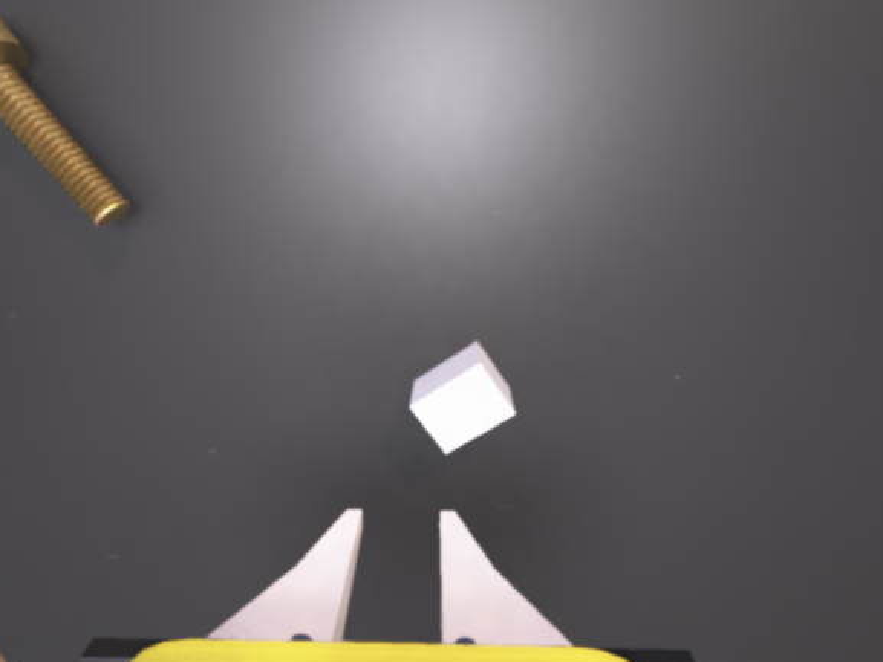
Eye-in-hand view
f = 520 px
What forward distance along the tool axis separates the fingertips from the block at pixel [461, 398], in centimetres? 5.8 centimetres
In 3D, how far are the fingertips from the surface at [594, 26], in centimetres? 18.4 centimetres
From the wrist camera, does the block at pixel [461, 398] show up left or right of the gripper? right
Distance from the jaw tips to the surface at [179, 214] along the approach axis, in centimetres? 9.4 centimetres
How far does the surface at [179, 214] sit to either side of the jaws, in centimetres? left by 9.8 centimetres
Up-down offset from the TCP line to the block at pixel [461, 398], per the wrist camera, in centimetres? up by 1.5 centimetres
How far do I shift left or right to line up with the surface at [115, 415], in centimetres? left by 15.1 centimetres
